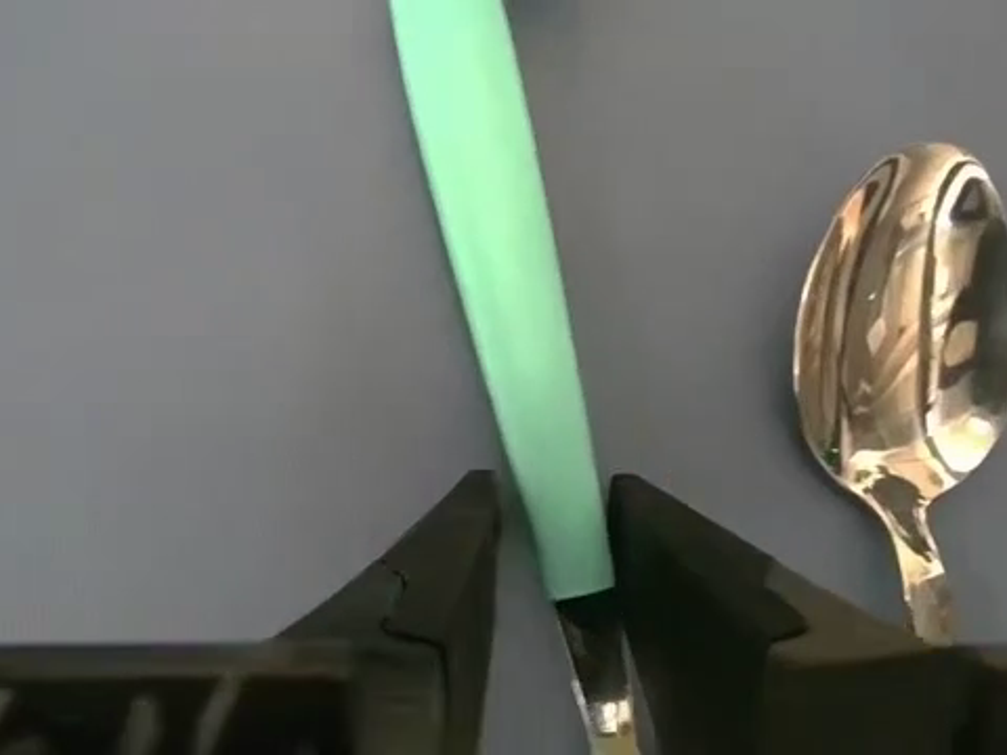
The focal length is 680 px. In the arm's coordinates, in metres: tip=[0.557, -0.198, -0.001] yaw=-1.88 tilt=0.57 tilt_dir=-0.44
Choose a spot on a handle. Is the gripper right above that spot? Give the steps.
Handle: at (489, 233)
Where the gripper would land: (555, 502)
Offset right in the picture ≈ -0.012 m
Offset up in the picture ≈ 0.035 m
Picture right, in the arm's axes = (cos(yaw), sin(yaw)) = (cos(-1.88), sin(-1.88)) = (-0.304, -0.953)
Picture up, in the arm's axes = (-sin(yaw), cos(yaw)) = (0.953, -0.304)
Move = offset right · picture right + offset up · picture up = -0.012 · (-0.304, -0.953) + 0.035 · (0.953, -0.304) = (0.037, 0.001) m
Target = tip + move = (0.557, -0.198) + (0.037, 0.001) = (0.594, -0.197) m
Distance to move = √(0.037² + 0.001²) = 0.037 m
Lined up (within 0.02 m)? 0.037 ≥ 0.02, so no
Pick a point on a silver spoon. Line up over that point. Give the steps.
Silver spoon: at (909, 305)
Where the gripper would land: (555, 502)
Offset right in the picture ≈ 0.051 m
Offset up in the picture ≈ 0.028 m
Picture right, in the arm's axes = (cos(yaw), sin(yaw)) = (cos(-1.88), sin(-1.88)) = (-0.304, -0.953)
Picture up, in the arm's axes = (-sin(yaw), cos(yaw)) = (0.953, -0.304)
Move = offset right · picture right + offset up · picture up = 0.051 · (-0.304, -0.953) + 0.028 · (0.953, -0.304) = (0.011, -0.057) m
Target = tip + move = (0.557, -0.198) + (0.011, -0.057) = (0.568, -0.255) m
Distance to move = √(0.011² + (-0.057)²) = 0.058 m
Lined up already (within 0.02 m)? 0.058 ≥ 0.02, so no
